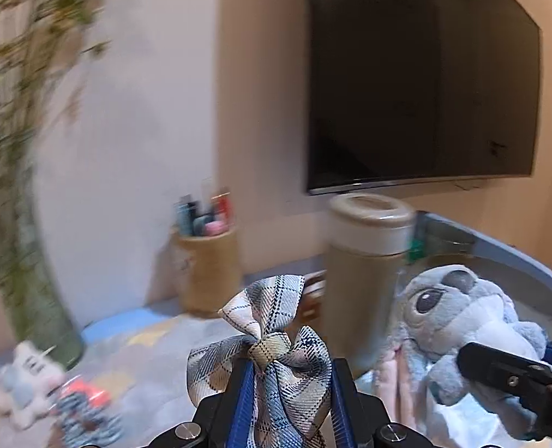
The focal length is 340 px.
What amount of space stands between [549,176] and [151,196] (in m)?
1.853

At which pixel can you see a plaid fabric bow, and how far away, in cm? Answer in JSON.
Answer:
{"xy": [274, 376], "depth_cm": 11.1}

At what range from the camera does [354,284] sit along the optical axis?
25.4 centimetres

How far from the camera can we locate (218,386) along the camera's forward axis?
0.118m

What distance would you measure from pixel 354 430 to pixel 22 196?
37.2cm

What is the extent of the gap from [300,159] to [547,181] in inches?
63.72

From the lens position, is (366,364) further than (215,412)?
Yes

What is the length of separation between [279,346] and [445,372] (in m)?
0.088

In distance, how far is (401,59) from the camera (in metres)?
0.454

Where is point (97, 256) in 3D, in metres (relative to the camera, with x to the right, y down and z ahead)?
(-0.242, 0.036, 0.410)

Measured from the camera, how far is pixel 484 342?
0.463 feet

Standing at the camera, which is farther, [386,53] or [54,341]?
[386,53]

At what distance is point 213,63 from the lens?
0.416 metres

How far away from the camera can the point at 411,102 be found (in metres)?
0.492

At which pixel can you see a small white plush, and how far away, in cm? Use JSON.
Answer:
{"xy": [23, 387], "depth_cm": 24.8}

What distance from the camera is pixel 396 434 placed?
0.218ft

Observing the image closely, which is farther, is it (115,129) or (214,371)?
(115,129)

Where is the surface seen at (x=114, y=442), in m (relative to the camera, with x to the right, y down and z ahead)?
(-0.152, 0.192, 0.232)

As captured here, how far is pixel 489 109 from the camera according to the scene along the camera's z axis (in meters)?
0.627
